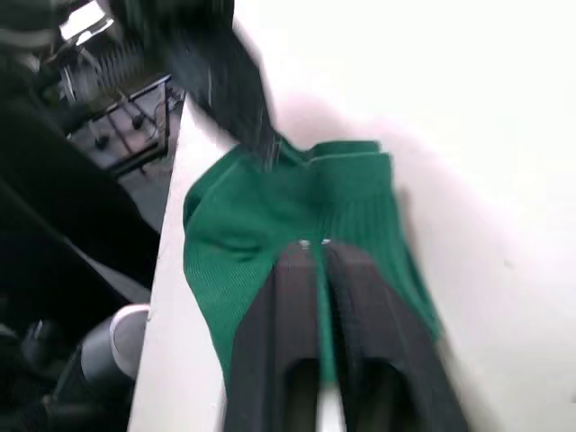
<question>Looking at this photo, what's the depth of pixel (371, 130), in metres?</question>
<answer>0.212 m.</answer>
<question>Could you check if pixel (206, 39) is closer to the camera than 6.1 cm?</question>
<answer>Nope.</answer>
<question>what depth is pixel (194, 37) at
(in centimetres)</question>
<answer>13.2 cm.</answer>
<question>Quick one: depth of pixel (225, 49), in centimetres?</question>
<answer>12.9 cm.</answer>
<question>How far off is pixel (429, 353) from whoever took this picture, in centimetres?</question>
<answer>6.1 cm.</answer>
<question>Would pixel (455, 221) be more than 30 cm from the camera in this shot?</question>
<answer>Nope.</answer>
